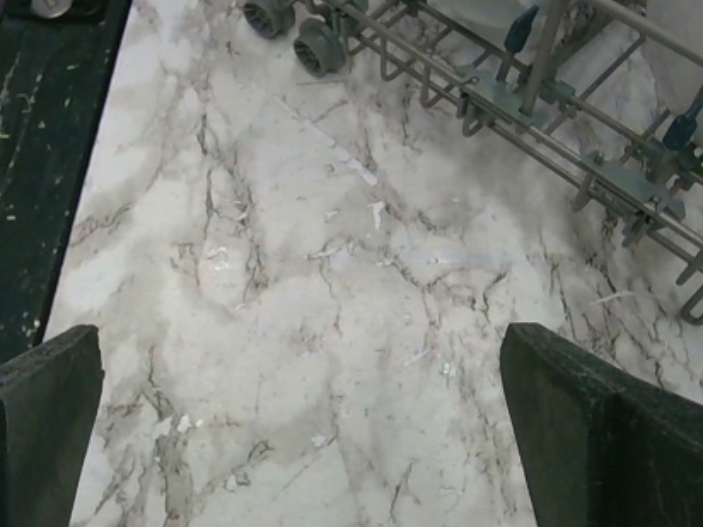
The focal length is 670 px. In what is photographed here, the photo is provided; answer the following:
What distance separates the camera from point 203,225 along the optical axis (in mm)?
380

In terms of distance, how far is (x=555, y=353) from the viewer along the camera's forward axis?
0.122 m

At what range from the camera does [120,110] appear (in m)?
0.418

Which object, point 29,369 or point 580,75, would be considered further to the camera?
point 580,75

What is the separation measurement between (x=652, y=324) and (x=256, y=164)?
0.234 metres

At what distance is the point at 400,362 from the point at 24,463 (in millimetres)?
247

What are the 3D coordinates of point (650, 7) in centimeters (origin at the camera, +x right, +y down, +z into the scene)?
(12.7, -10.9, 28.6)

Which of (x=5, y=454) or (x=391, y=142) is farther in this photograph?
(x=391, y=142)

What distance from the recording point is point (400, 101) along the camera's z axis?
1.353 feet

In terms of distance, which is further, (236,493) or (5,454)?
(236,493)

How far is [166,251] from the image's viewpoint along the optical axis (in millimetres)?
374

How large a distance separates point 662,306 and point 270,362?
205 mm

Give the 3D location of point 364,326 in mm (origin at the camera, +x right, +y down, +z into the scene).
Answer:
(6, 33, 351)

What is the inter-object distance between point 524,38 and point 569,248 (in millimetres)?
114

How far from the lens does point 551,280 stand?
0.359 metres

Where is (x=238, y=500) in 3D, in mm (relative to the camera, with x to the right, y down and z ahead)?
(-54, 112, 316)

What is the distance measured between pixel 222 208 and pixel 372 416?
0.146 meters

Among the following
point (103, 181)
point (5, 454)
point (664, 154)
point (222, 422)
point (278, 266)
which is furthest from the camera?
point (103, 181)

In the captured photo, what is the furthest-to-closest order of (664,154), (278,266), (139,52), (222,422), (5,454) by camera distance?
(139,52) → (278,266) → (222,422) → (664,154) → (5,454)

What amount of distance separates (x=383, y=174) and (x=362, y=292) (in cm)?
7.5

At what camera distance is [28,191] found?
0.395 m

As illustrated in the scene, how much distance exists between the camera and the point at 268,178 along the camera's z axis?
1.288 feet

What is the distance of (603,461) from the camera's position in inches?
3.88
